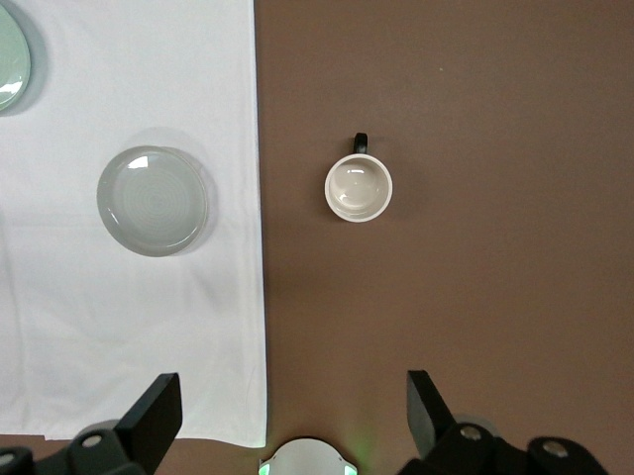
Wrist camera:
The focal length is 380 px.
white mug in frame = Yes.
true distance point x=235, y=109 to point x=447, y=74 = 33.5 cm.
point x=298, y=449 ↔ point x=242, y=227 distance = 42.1 cm.
gray plate position in the image = x=154, y=201
